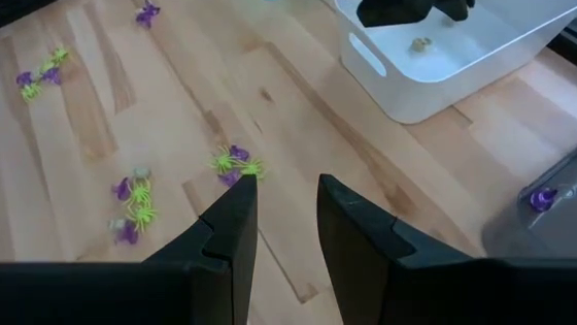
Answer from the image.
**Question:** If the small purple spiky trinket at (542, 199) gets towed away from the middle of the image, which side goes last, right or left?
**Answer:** left

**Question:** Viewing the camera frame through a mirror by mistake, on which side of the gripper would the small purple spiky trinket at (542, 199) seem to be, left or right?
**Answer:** left

